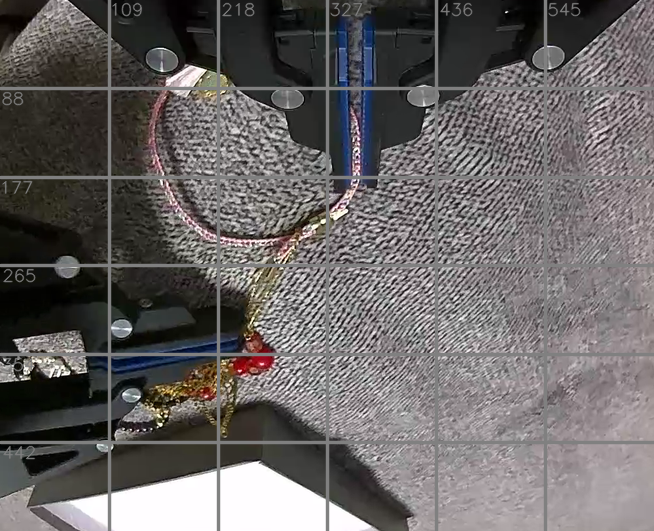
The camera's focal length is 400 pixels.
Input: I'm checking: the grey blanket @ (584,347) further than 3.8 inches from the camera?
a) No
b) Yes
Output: b)
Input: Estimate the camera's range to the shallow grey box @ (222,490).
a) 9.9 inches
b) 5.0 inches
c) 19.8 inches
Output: a)
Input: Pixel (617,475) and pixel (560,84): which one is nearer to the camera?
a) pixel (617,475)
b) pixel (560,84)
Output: b)
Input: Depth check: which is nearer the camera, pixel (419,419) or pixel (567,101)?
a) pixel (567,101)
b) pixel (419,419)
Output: a)
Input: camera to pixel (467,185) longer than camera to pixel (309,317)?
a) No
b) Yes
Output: a)
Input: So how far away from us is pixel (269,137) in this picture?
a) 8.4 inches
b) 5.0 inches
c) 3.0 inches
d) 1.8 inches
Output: b)
